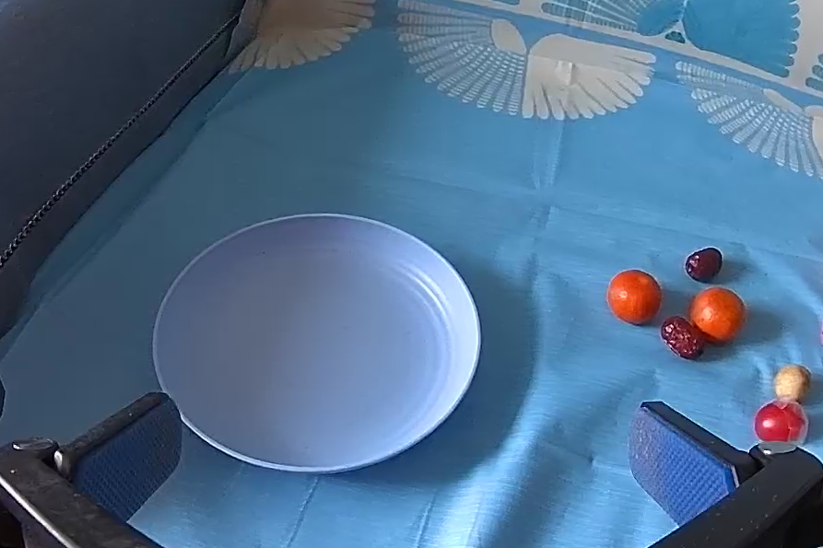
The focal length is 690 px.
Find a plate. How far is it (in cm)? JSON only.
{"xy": [229, 288], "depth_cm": 42.4}
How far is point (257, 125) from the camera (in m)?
0.562
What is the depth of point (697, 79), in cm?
62.5
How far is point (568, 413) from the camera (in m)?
0.374
